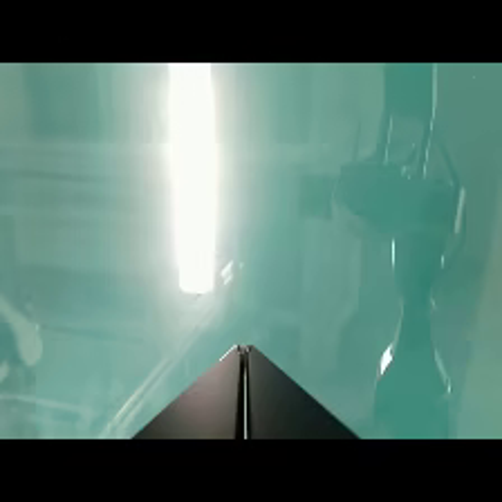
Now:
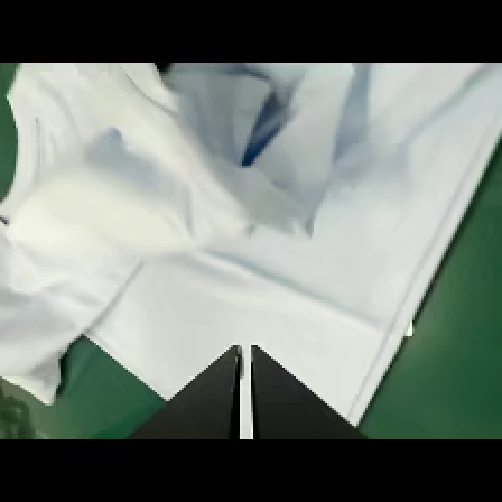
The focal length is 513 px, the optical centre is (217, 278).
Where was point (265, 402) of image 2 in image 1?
on the gripper
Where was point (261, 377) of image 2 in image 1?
on the gripper
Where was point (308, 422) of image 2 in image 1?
on the gripper
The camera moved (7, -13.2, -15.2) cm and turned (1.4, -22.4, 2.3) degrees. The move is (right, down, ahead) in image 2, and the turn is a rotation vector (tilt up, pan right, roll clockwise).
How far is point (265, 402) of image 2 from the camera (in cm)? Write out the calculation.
Same point in image 1: it moves with the camera, so can't triangulate
Depth ≈ 12.6 cm
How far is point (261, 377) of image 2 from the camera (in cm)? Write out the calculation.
Same point in image 1: it moves with the camera, so can't triangulate
Depth ≈ 13.8 cm
